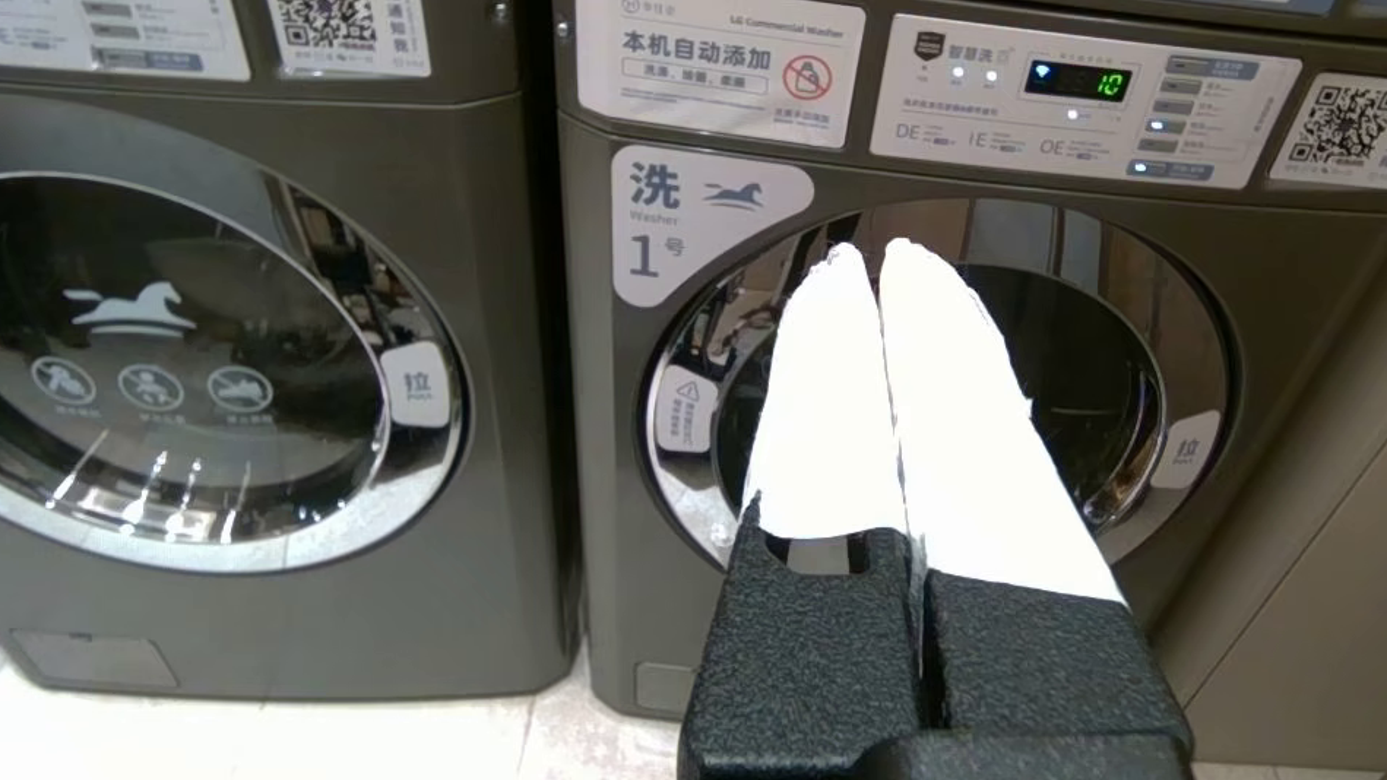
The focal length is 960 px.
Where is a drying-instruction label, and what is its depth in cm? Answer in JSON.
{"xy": [706, 59], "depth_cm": 63.6}
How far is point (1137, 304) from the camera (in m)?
0.783
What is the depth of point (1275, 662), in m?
1.122
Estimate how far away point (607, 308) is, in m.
0.787
